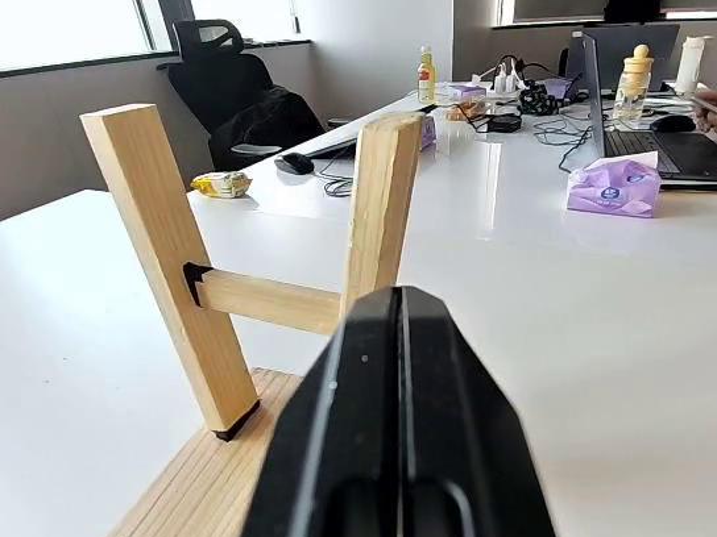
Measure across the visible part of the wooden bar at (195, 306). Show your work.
Real size ≈ 20.8 cm
Edge pixels: (116, 109), (241, 419)
Size in pixels = √((241 − 116)² + (419 − 109)²) = 334 px
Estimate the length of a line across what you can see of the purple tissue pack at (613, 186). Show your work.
Real size ≈ 8.3 cm
Edge pixels: (611, 213), (617, 158)
Size in pixels = √((617 − 611)² + (213 − 158)²) = 55 px
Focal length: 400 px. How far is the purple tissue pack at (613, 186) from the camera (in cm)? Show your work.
Depth = focal length × real size ÷ size in pixels = 400 × 8.3 ÷ 55 = 60.4 cm
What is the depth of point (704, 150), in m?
0.82
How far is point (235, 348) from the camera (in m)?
0.28
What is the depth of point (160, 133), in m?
0.22
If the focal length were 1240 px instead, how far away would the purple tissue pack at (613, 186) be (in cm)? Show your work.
Depth = focal length × real size ÷ size in pixels = 1240 × 8.3 ÷ 55 = 187.1 cm
